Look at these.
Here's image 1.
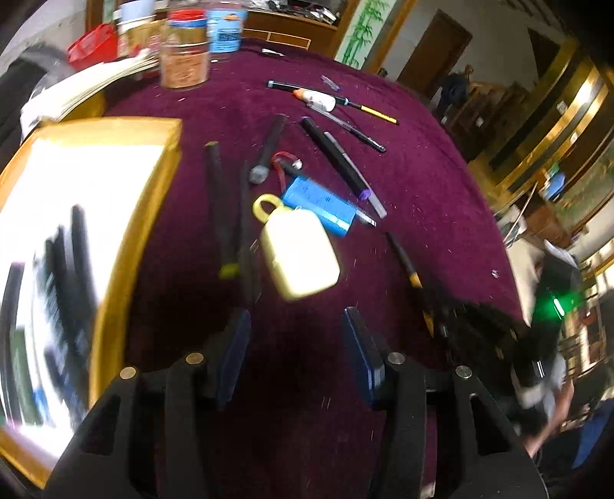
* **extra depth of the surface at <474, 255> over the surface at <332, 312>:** 9.8 centimetres.
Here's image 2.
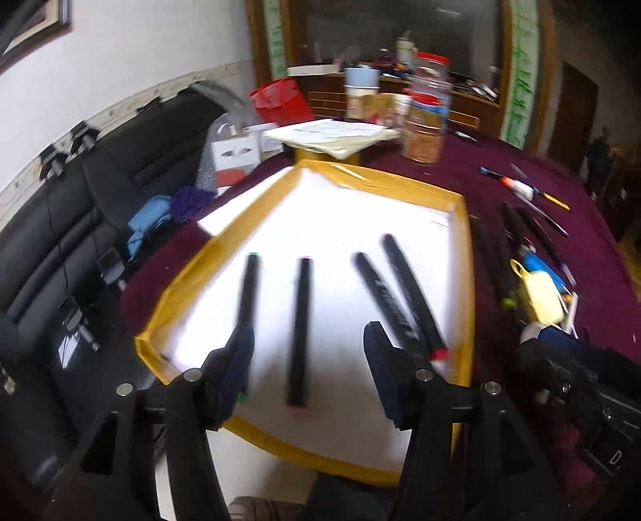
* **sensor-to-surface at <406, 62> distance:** 90.6 centimetres.
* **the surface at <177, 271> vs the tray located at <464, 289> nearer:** The tray located at <464, 289>.
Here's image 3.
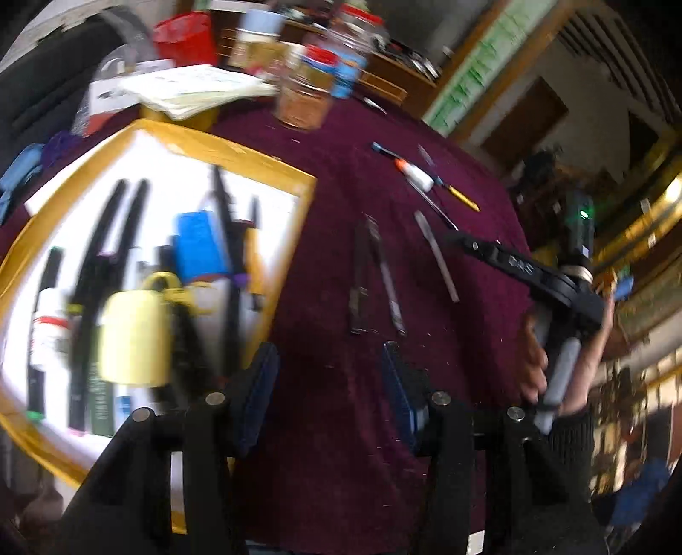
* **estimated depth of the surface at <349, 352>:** 22.3 centimetres.
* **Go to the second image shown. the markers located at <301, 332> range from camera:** 18.4 centimetres.
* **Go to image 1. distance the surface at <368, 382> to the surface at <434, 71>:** 521.2 centimetres.
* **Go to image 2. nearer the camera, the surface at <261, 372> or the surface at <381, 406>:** The surface at <381, 406>.
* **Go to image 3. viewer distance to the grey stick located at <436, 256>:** 34.0 centimetres.
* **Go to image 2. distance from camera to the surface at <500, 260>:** 23.4 centimetres.
